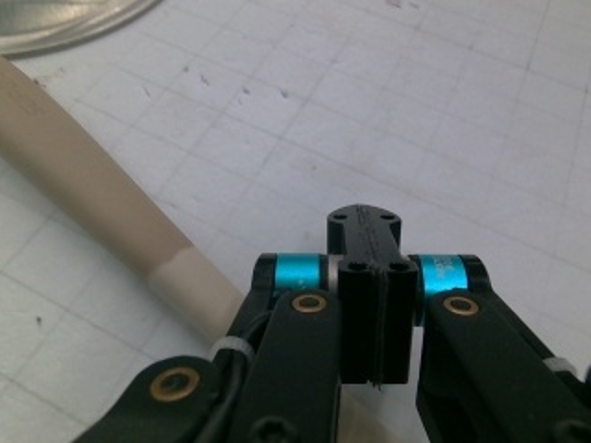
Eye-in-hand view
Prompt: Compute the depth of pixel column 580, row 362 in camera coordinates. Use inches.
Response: Maybe 4.2 in.

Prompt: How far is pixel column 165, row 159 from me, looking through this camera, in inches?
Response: Maybe 5.3 in.

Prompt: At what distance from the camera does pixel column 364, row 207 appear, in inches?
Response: Approximately 3.8 in.

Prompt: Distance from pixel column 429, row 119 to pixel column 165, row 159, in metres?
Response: roughly 0.094 m

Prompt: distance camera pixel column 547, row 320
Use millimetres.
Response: I'd estimate 111 mm.

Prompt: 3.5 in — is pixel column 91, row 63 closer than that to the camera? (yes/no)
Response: No.

